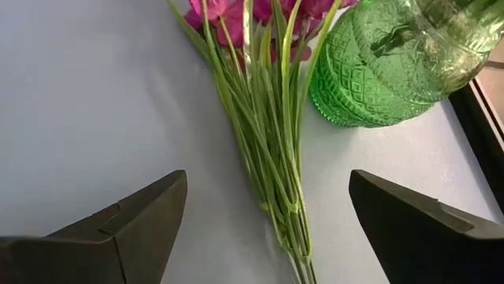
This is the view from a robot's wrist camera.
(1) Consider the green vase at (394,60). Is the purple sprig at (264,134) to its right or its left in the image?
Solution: left
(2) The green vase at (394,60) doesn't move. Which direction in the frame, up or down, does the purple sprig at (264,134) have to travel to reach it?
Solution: up
